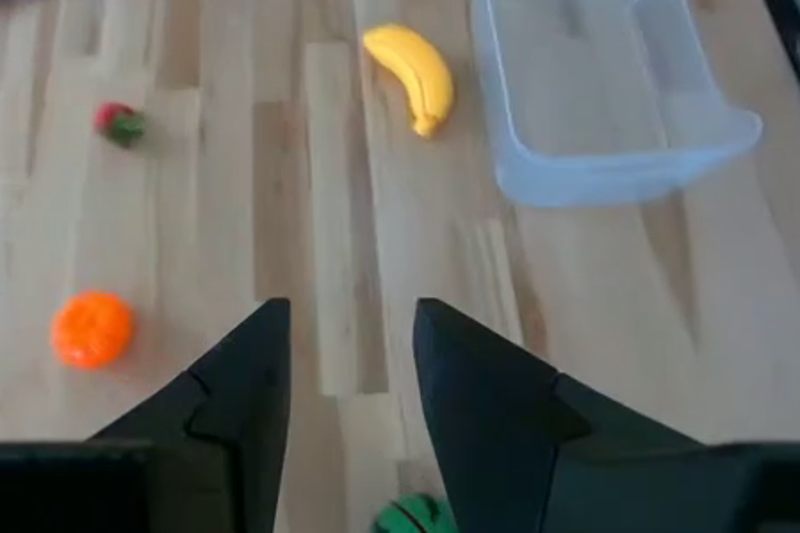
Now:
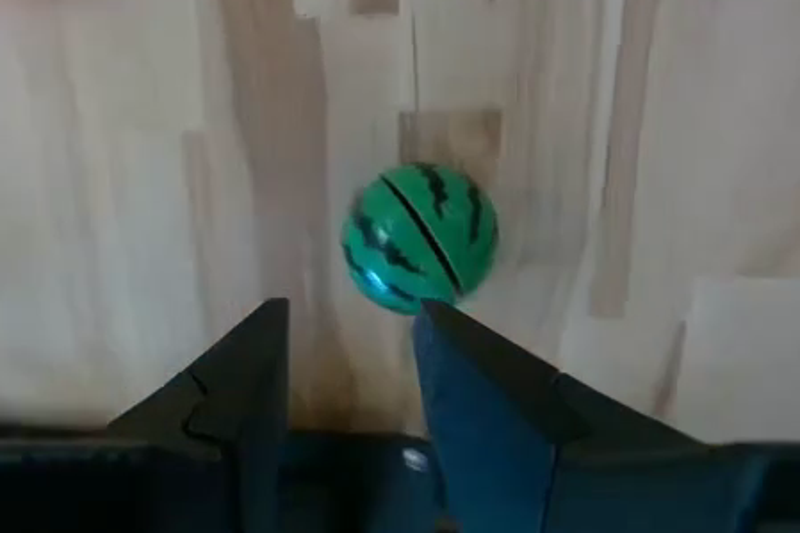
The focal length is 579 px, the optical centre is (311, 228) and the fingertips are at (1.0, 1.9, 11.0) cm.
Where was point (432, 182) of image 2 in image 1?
[428, 504]
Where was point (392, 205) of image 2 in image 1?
[404, 523]
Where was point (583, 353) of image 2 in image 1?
out of view
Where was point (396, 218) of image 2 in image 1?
[407, 531]
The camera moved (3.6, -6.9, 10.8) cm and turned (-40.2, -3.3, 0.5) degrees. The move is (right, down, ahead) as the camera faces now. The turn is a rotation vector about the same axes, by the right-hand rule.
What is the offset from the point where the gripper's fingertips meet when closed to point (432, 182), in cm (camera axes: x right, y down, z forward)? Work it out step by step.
Same point in image 1: (428, 504)
Lens distortion: small
With the camera's turn undone = (428, 504) rotated by (40.2, 3.3, -0.5) degrees = (456, 75)
Disparity in y = 75 - 182 = -107 px
Pixels from centre = 75 - 228 = -153 px
Depth = (focal length × move down - pixels from centre × move ahead) / disparity = (579 × (-6.9) - (-153) × 10.8) / (-107) = (-3995.1 - (-1652.4)) / (-107) = -2342.7 / (-107) = 21.9 cm
Right of the camera = (x - centre x) × depth / focal length = (432 - 311) × 21.9 / 579 = 4.6 cm
Down from the camera = (y - centre y) × depth / focal length = (182 - 228) × 21.9 / 579 = -1.7 cm
From the fingertips = (right, down, depth) - fingertips = (4.6, -1.7, 21.9) - (1.0, 1.9, 11.0) = (3.6, -3.6, 10.9) cm
Is that point where the fingertips would close? no
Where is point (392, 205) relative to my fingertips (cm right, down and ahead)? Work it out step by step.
Same point in image 1: (404, 523)
Lens distortion: small
With the camera's turn undone = (404, 523) rotated by (40.2, 3.3, -0.5) degrees = (431, 92)
Disparity in y = 92 - 205 = -113 px
Pixels from centre = 92 - 228 = -136 px
Depth = (focal length × move down - pixels from centre × move ahead) / disparity = (579 × (-6.9) - (-136) × 10.8) / (-113) = (-3995.1 - (-1468.8)) / (-113) = -2526.3 / (-113) = 22.4 cm
Right of the camera = (x - centre x) × depth / focal length = (392 - 311) × 22.4 / 579 = 3.1 cm
Down from the camera = (y - centre y) × depth / focal length = (205 - 228) × 22.4 / 579 = -0.9 cm
From the fingertips = (right, down, depth) - fingertips = (3.1, -0.9, 22.4) - (1.0, 1.9, 11.0) = (2.1, -2.8, 11.4) cm
Is that point where the fingertips would close? no
